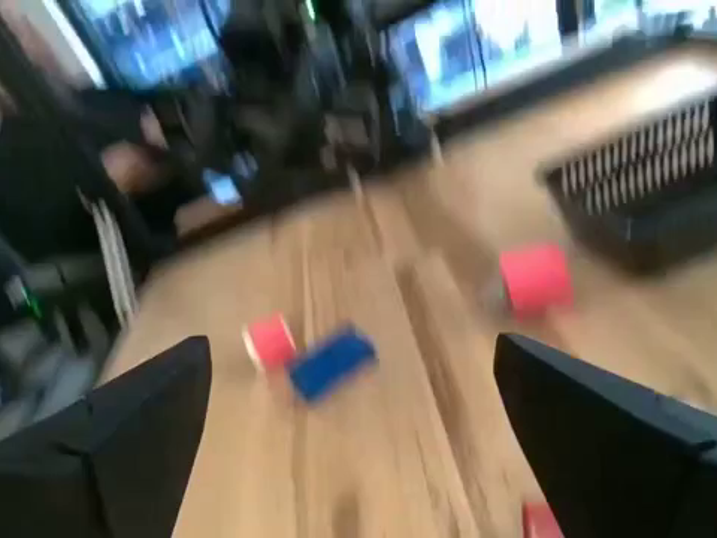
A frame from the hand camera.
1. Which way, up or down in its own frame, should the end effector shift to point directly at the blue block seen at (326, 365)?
down
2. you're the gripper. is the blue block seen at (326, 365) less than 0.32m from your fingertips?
yes
